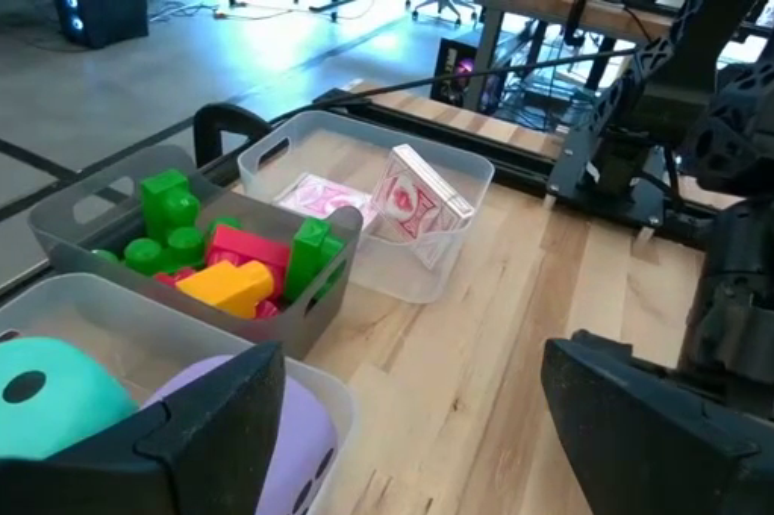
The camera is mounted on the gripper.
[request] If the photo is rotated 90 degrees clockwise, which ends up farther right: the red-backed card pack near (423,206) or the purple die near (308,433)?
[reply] The red-backed card pack.
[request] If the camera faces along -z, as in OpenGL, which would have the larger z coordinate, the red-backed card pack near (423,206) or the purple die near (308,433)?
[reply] The purple die.
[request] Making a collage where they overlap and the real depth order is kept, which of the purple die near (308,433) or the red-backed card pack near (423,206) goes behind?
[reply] The red-backed card pack.
